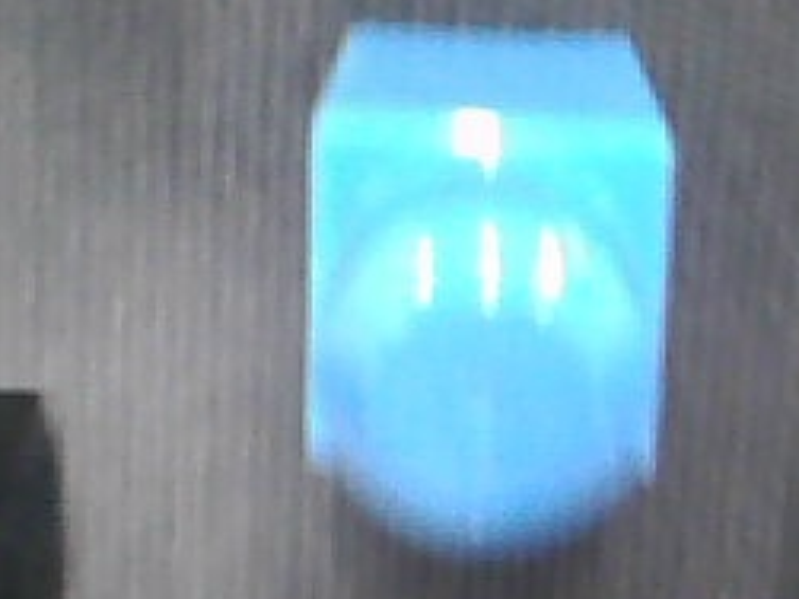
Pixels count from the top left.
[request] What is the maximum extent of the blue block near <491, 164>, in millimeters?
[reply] 52 mm, roughly.
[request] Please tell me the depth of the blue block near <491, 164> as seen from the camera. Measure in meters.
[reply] It's 0.132 m away.
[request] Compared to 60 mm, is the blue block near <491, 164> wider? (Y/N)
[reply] N.
